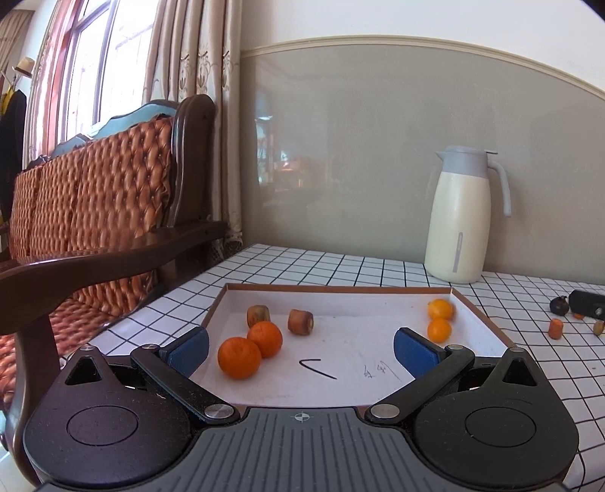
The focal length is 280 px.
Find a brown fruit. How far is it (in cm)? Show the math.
Pixel: (299, 320)
Edge pixels: (288, 320), (313, 324)
Apparent size = sqrt((313 - 288)**2 + (324 - 320)**2) = 25 px
Actual size ~ 3.1 cm
Depth = focal length * actual size / apparent size = 280 * 3.1 / 25 = 34.7 cm
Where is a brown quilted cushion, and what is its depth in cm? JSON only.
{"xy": [76, 323], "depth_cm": 57.1}
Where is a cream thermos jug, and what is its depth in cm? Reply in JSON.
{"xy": [458, 229], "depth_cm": 48.3}
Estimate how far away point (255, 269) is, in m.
0.577
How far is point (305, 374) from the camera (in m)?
0.277
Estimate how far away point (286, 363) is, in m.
0.292
